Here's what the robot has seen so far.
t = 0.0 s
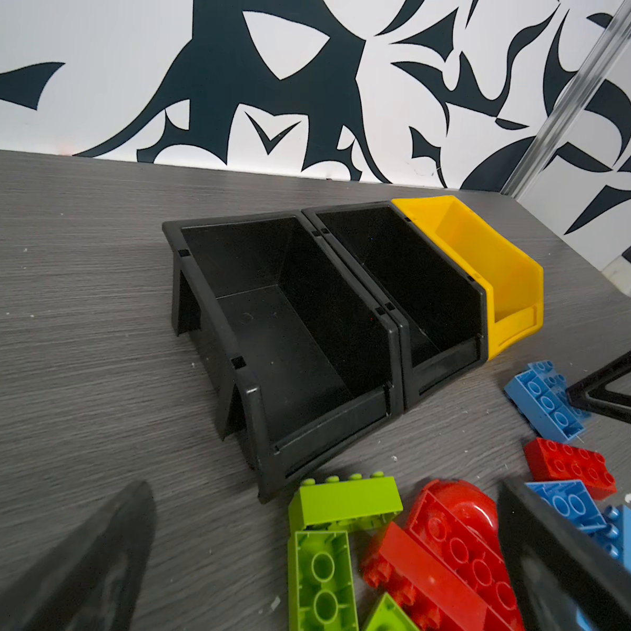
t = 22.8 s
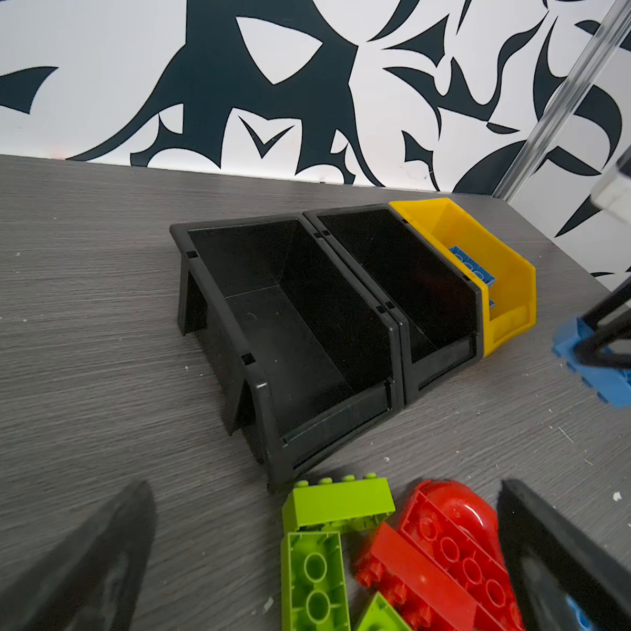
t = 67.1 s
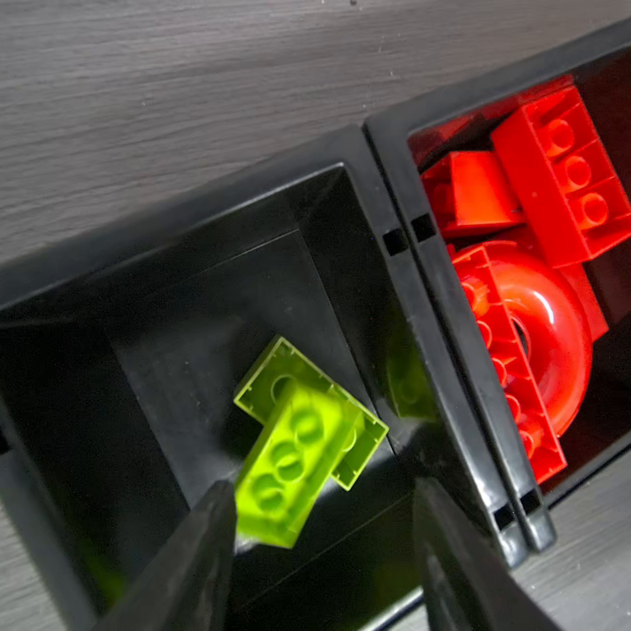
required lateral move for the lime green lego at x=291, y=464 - left
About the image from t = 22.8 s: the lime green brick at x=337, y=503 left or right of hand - right
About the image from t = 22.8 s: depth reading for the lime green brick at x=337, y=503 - 21.2 cm
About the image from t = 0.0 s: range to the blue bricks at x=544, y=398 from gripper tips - 32.4 cm
